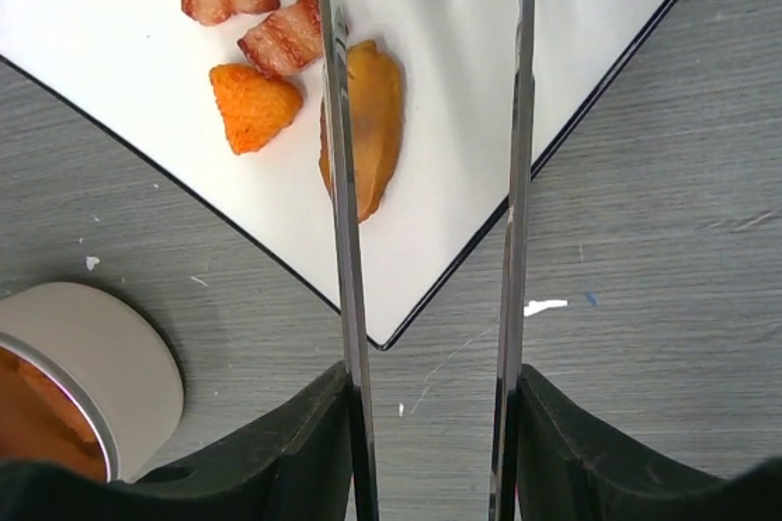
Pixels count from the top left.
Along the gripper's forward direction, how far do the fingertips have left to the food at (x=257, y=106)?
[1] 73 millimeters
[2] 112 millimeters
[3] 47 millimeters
2
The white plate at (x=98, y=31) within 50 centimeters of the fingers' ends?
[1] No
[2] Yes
2
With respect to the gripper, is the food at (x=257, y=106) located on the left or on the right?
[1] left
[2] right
1
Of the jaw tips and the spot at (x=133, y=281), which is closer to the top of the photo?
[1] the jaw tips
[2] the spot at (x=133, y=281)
2
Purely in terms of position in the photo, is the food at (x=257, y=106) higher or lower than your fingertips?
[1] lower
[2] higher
2
